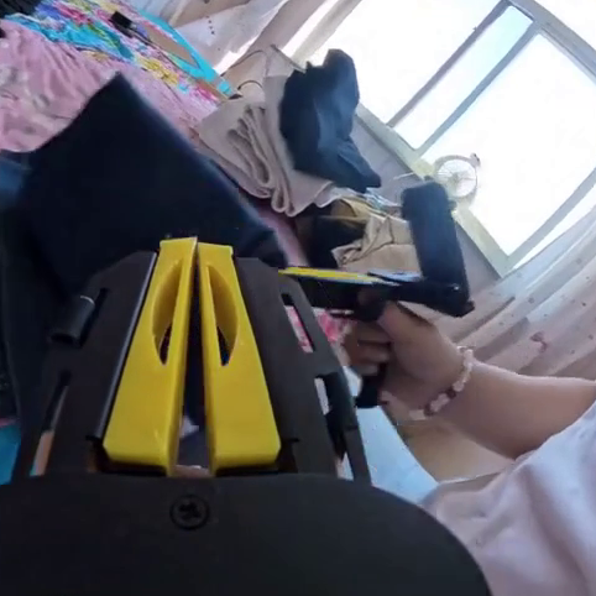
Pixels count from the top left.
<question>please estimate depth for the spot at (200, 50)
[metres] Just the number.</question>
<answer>1.912</answer>
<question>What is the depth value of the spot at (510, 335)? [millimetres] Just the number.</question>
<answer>1707</answer>
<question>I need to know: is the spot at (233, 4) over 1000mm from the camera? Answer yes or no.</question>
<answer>Yes.</answer>
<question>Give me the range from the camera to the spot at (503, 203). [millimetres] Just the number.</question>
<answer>1924</answer>
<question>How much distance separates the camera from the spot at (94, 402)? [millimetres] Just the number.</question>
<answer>63</answer>
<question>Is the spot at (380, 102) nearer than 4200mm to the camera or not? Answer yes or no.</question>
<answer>Yes.</answer>
